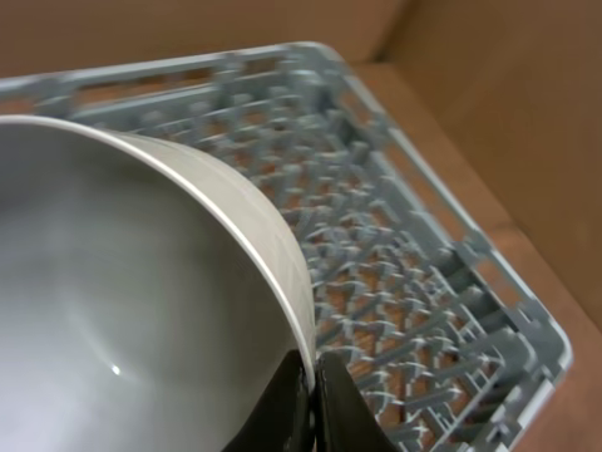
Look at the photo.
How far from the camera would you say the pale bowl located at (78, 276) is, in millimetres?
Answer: 127 millimetres
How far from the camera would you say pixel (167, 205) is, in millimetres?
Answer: 119 millimetres
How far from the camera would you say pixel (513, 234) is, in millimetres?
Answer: 620 millimetres
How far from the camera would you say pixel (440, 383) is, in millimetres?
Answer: 434 millimetres
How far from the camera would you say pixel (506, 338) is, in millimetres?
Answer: 458 millimetres
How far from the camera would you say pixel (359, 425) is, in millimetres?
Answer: 61 millimetres
